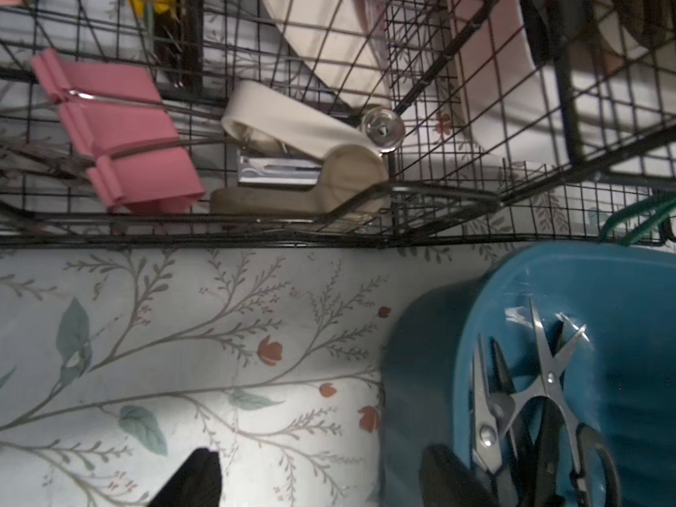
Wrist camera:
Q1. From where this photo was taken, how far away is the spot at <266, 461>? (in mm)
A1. Around 135 millimeters.

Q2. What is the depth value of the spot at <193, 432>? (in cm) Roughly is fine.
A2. Looks like 13 centimeters.

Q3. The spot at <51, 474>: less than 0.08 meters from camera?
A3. no

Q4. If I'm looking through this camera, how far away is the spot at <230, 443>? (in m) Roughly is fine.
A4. About 0.13 meters from the camera.

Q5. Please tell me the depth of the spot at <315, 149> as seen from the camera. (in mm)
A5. It's 128 millimeters away.

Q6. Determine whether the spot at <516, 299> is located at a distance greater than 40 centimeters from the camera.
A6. no

